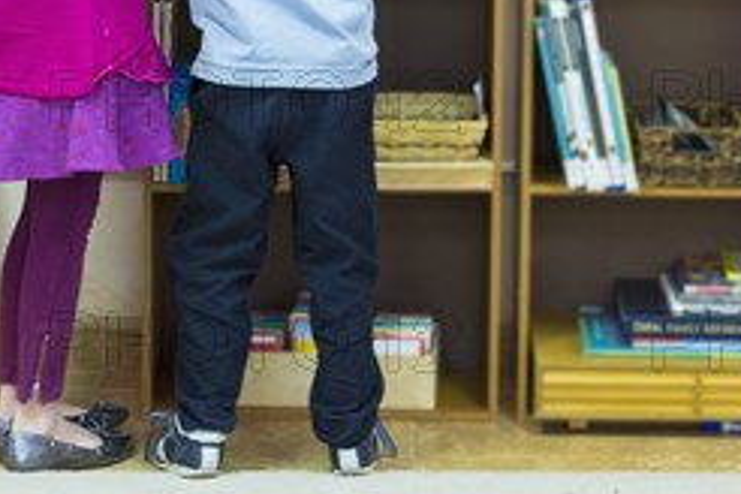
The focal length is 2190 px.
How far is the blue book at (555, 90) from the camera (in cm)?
324.6
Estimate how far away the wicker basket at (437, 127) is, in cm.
323.8
